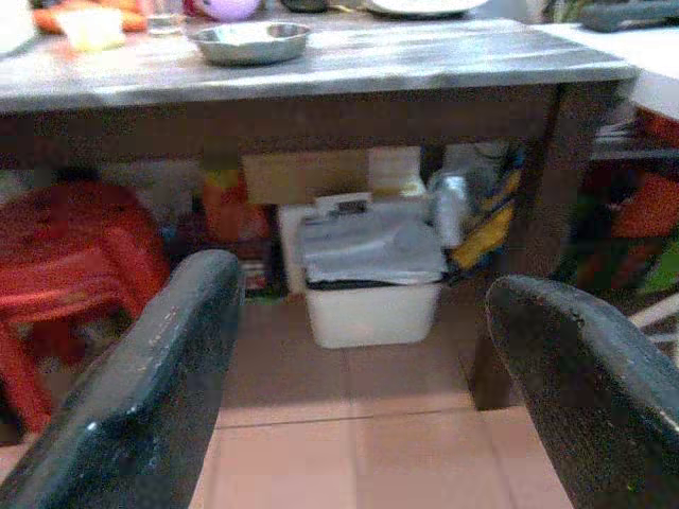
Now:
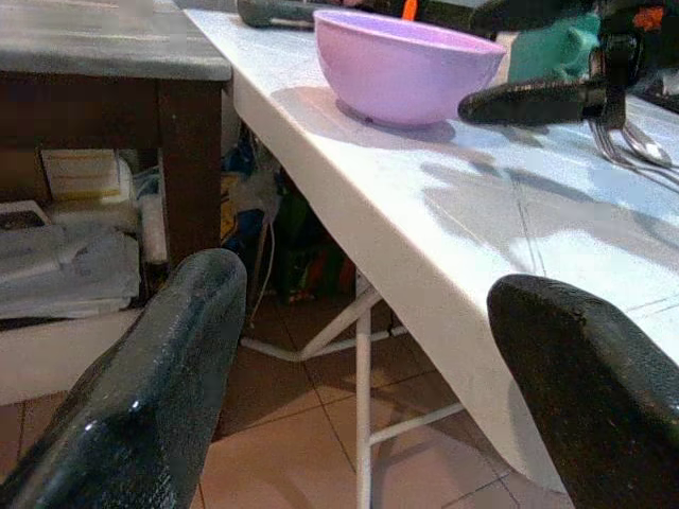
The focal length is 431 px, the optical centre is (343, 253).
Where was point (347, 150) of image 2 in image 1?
out of view
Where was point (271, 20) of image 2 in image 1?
[620, 23]
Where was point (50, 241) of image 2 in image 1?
[376, 224]
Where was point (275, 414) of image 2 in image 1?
hidden
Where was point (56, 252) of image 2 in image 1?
[381, 233]
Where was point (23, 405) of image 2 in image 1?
[345, 352]
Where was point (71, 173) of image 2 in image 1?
[385, 171]
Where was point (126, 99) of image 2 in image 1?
[549, 99]
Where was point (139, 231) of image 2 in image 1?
[433, 220]
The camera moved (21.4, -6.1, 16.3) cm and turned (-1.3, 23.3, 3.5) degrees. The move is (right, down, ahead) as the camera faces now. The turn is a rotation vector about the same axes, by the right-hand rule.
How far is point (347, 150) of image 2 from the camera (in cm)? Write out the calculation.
Match in image 1: out of view, so can't triangulate
Depth ~ 27.9 cm
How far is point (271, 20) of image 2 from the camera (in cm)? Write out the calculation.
Match in image 1: (620, 23)
Lens distortion: small
Corrected for the turn = (620, 23) rotated by (1.3, -23.3, -3.5) degrees = (404, 35)
Parallax in x = 404 - 271 = 133 px
Pixels from centre = 404 - 343 = 61 px
Depth = (focal length * move right - pixels from centre * move ahead) / parallax = (431 * 21.4 - 61 * 16.3) / 133 = (9223.4 - 994.3) / 133 = 8229.1 / 133 = 61.9 cm
